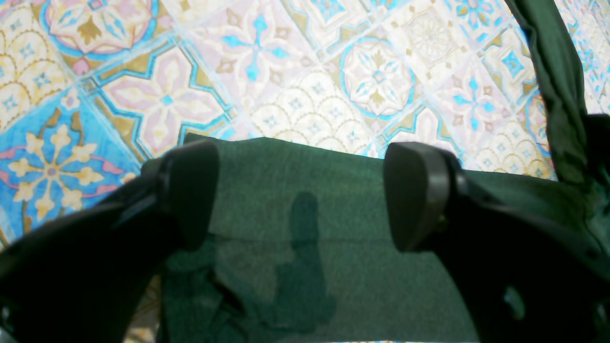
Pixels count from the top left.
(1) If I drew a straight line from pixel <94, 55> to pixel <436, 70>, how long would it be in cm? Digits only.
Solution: 31.9
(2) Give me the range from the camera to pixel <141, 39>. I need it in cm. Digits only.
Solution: 20.6
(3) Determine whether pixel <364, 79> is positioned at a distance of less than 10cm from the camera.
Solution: no
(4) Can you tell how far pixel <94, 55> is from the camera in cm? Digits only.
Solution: 19.5
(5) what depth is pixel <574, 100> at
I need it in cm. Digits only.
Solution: 33.3
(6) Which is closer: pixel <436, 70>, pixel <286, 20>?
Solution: pixel <286, 20>
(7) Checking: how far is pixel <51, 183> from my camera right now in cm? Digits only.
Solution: 17.9
